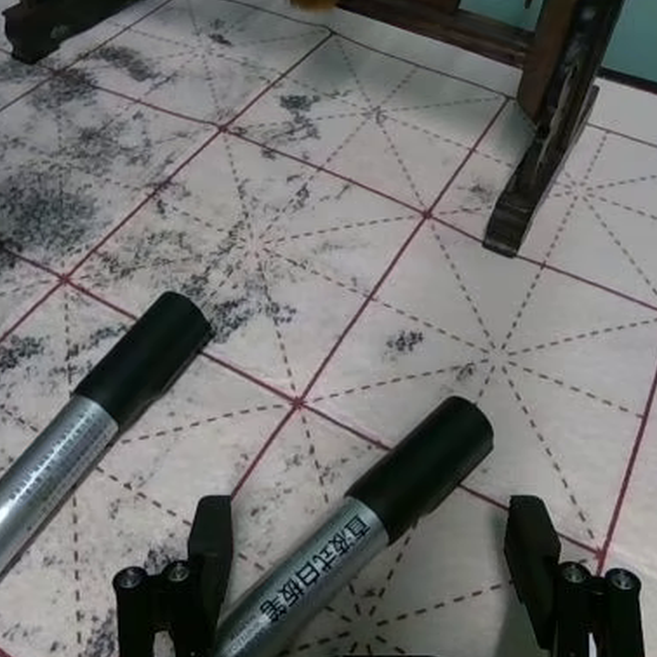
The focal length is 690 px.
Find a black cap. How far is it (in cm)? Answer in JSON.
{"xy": [414, 478], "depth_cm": 18.8}
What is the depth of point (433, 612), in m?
0.181
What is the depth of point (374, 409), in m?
0.220
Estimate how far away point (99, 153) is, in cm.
29.5
